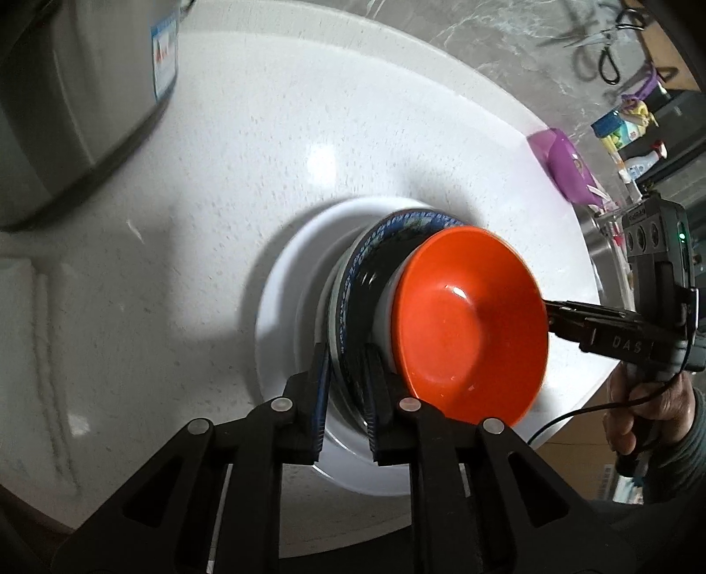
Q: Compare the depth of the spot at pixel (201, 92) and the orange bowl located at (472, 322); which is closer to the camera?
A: orange bowl located at (472, 322)
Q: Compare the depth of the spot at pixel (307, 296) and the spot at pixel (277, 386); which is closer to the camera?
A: spot at pixel (277, 386)
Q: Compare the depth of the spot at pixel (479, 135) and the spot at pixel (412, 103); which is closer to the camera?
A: spot at pixel (412, 103)
